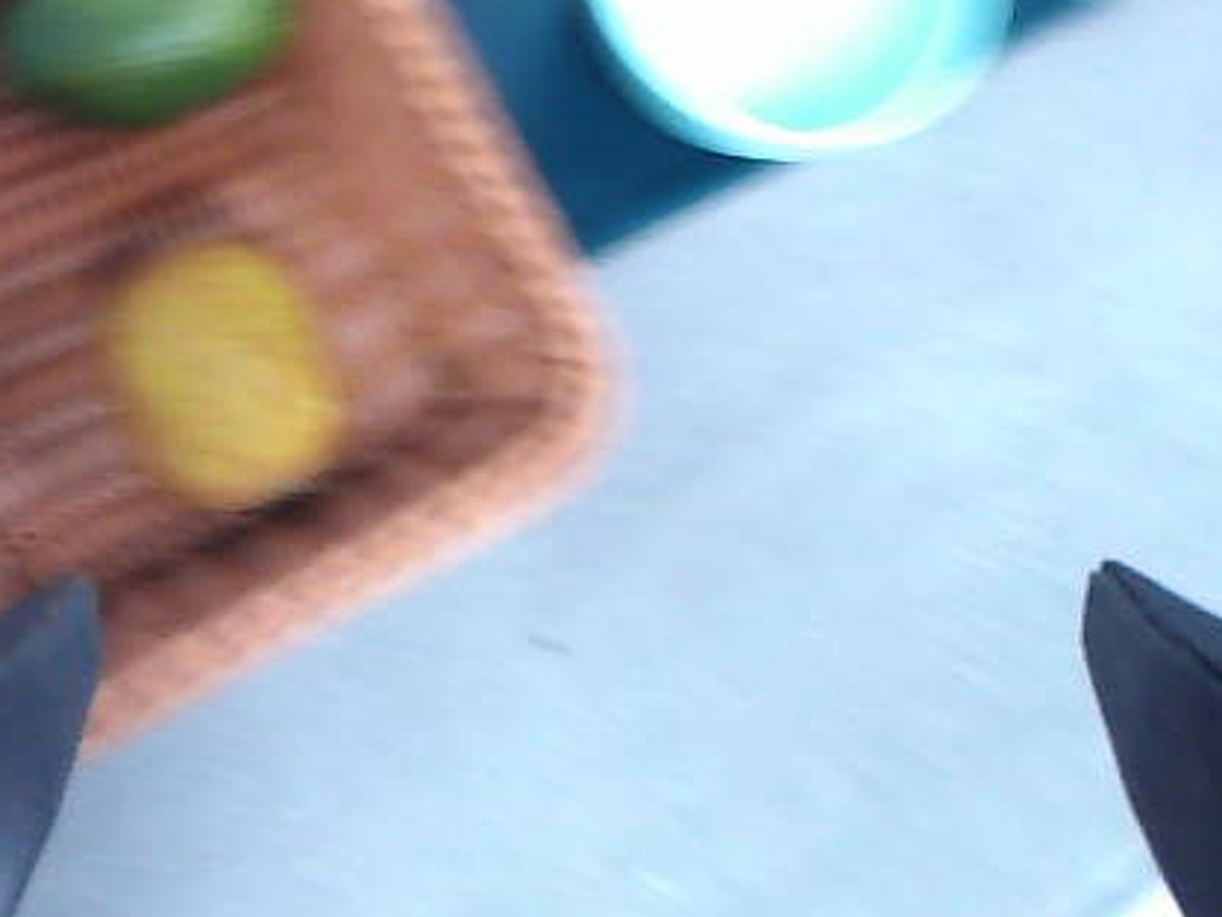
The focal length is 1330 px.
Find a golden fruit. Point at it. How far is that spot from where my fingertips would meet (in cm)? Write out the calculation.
Where the fingertips would meet: at (608, 607), depth: about 12.3 cm
Golden fruit: at (227, 368), depth: about 33.9 cm
Ahead = object depth - fingertip depth = 33.9 - 12.3 = 21.6 cm
Right of the fingertips: about -9.5 cm
Down from the fingertips: about -0.9 cm
Distance = sqrt(ahead^2 + right^2 + down^2) = sqrt(21.6^2 + (-9.5)^2 + (-0.9)^2) = 23.6 cm
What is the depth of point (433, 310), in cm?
38.8
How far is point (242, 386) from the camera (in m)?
0.34
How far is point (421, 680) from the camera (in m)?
0.38
